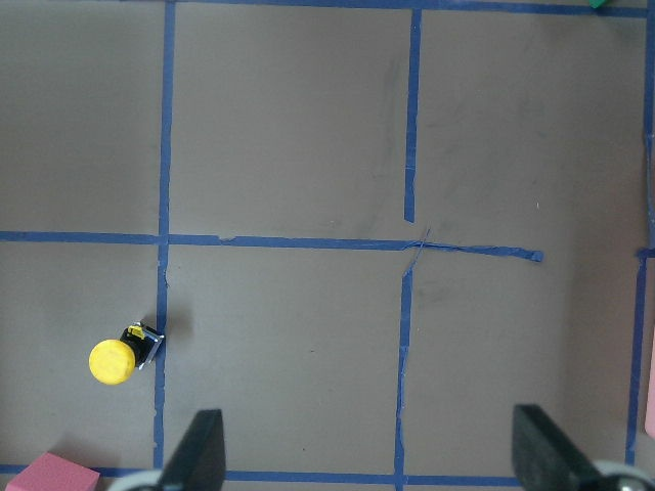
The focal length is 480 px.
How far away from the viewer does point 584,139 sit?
0.472 metres

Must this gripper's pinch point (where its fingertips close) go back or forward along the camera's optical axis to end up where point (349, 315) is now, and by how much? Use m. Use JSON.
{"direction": "forward", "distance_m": 0.315}

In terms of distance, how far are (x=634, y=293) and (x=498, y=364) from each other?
0.508ft

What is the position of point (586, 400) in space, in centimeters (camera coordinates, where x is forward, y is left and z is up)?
(48.2, -26.3, -15.6)

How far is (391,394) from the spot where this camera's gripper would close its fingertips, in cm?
33.5

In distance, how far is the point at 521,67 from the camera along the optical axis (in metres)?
0.468

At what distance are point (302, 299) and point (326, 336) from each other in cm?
4.5

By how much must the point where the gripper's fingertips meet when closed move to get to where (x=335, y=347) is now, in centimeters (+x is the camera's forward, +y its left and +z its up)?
(31.6, 0.6, -4.3)

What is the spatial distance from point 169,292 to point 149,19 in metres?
0.267

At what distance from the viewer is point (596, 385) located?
48.2 centimetres

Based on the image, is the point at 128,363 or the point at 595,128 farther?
the point at 595,128

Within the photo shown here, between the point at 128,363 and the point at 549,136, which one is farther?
the point at 549,136

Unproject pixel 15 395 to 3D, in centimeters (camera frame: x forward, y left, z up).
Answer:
(47.4, 31.4, -14.9)

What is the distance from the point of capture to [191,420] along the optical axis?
1.568 ft

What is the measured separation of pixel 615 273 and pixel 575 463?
434 millimetres

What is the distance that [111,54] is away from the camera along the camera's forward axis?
46.2 cm

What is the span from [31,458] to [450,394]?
0.429 metres

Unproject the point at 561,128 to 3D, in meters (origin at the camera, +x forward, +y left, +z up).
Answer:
(0.471, -0.231, 0.118)

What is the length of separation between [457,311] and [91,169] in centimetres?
38.9

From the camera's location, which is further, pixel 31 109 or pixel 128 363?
pixel 31 109

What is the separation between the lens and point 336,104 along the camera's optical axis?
1.534 feet

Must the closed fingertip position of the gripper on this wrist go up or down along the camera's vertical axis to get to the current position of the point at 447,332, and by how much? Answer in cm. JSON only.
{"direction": "down", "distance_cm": 2.9}

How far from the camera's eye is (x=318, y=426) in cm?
48.0

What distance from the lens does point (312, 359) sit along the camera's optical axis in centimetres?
47.7

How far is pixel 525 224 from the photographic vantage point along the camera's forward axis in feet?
1.557
